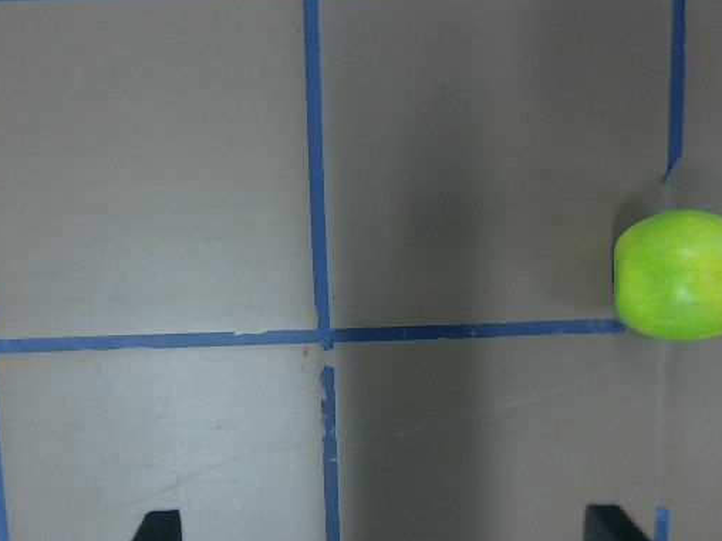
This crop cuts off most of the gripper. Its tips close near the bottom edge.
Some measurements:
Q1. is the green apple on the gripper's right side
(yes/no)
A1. Yes.

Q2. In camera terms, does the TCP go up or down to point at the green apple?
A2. up

